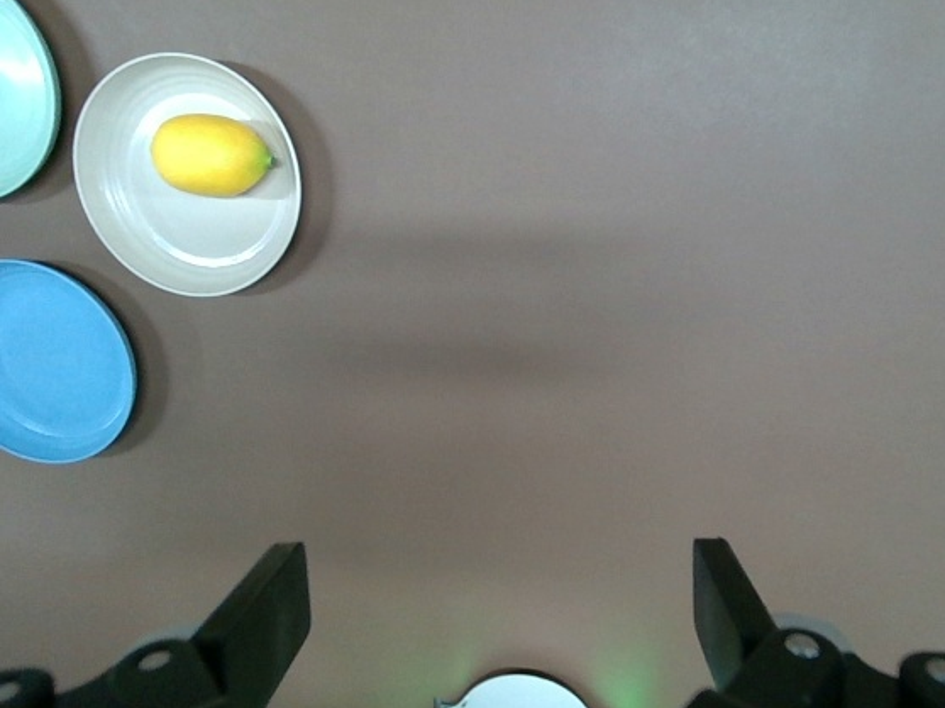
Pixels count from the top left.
> How far must I push the gripper forward so the fingertips line up with the lemon at [212, 154]? Give it in inches. Round it. Format: JSON
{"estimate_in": 14}
> how far should the hand go to the side and up or down to be in front of the lemon at [212, 154]
Give it in inches. Round it. Format: JSON Use signs: + is right and up.
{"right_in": -9, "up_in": 5}
